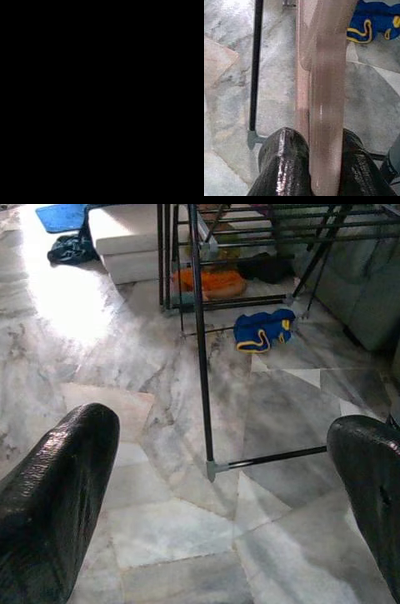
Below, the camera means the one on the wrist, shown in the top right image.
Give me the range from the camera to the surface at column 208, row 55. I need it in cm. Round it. 102 cm
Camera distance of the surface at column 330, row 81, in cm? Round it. 6 cm
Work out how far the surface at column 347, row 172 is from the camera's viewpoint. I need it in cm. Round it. 7 cm
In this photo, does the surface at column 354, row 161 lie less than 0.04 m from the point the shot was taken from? no
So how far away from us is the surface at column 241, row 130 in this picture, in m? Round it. 0.87 m
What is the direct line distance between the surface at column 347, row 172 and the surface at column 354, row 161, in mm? 3 mm
